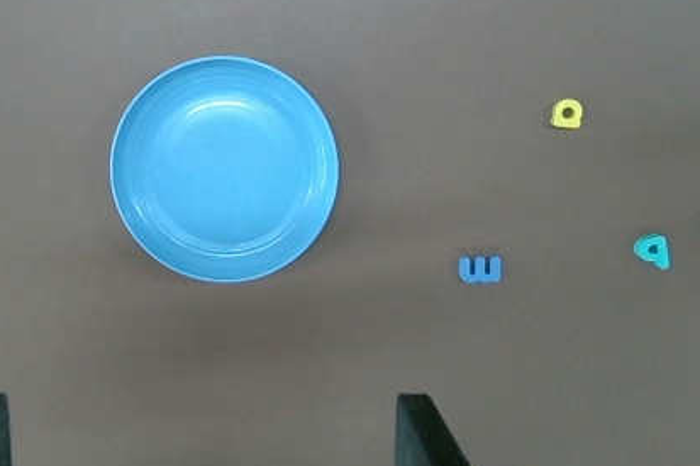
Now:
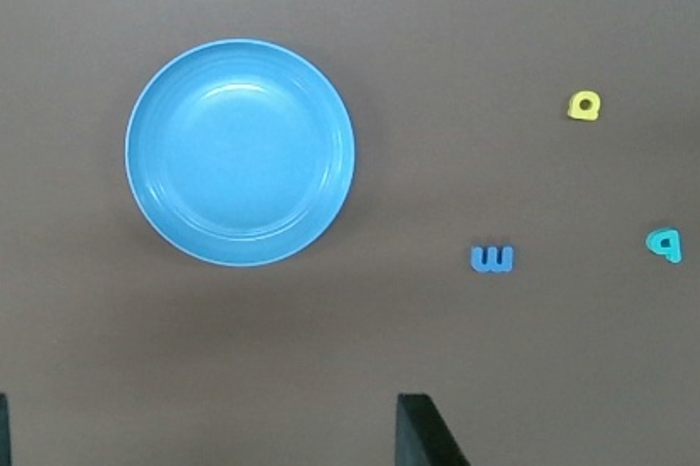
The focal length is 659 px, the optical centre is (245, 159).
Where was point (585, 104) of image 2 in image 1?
[567, 112]
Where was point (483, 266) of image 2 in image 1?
[472, 277]
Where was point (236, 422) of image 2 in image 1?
[228, 438]
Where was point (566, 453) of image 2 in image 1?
[561, 463]
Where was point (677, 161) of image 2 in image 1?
[661, 167]
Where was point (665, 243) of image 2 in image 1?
[653, 249]
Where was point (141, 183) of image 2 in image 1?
[127, 201]
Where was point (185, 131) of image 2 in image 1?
[170, 148]
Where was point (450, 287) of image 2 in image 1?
[438, 298]
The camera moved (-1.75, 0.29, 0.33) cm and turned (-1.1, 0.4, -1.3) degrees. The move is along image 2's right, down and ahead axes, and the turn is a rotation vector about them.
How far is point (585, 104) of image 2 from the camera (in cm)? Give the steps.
Same point in image 1: (567, 112)
Lens distortion: small
Corrected for the turn = (567, 112) rotated by (1.1, -0.4, 1.3) degrees = (563, 107)
Disparity in x = 563 - 585 = -22 px
Pixels from centre = 563 - 245 = 318 px
Depth = (focal length * move right - pixels from centre * move ahead) / disparity = (659 * (-1.75) - 318 * 0.33) / (-22) = (-1153.25 - 104.94) / (-22) = -1258.19 / (-22) = 57.2 cm
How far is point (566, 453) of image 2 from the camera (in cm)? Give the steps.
Same point in image 1: (561, 463)
Lens distortion: small
Corrected for the turn = (561, 463) rotated by (1.1, -0.4, 1.3) degrees = (546, 454)
Disparity in x = 546 - 566 = -20 px
Pixels from centre = 546 - 245 = 301 px
Depth = (focal length * move right - pixels from centre * move ahead) / disparity = (659 * (-1.75) - 301 * 0.33) / (-20) = (-1153.25 - 99.33) / (-20) = -1252.58 / (-20) = 62.6 cm
